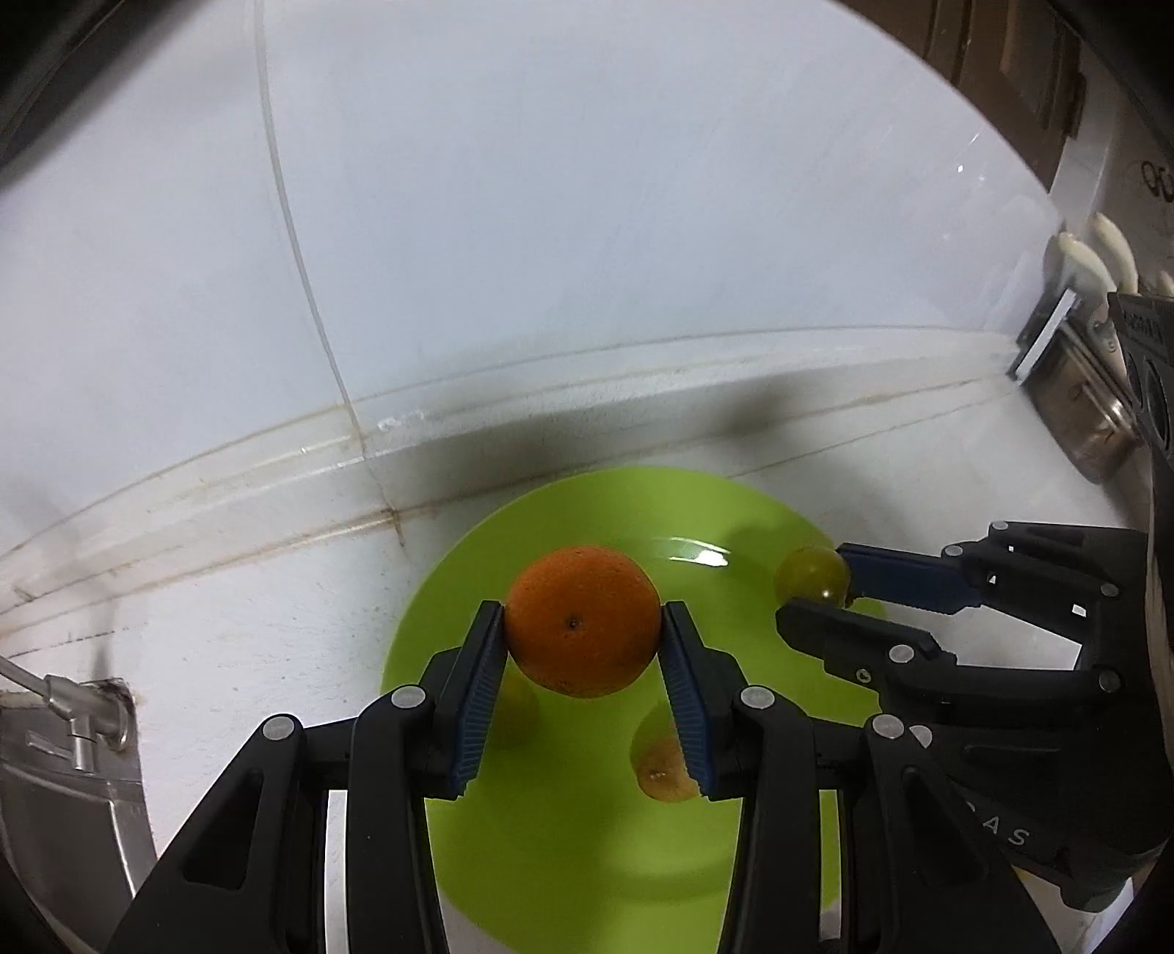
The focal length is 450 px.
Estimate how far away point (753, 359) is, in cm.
22.7
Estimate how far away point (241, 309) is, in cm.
11.3
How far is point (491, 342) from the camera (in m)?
0.172
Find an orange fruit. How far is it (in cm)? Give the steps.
Location: (580, 610)
Endpoints: (505, 622), (660, 622)
Size in the image = 660 − 505 = 155 px
True size ≈ 3.7 cm
Distance from the camera = focal length × true size ÷ size in the image = 450 × 3.7 ÷ 155 = 10.7 cm
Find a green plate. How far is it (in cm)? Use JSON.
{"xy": [552, 853], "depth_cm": 12.4}
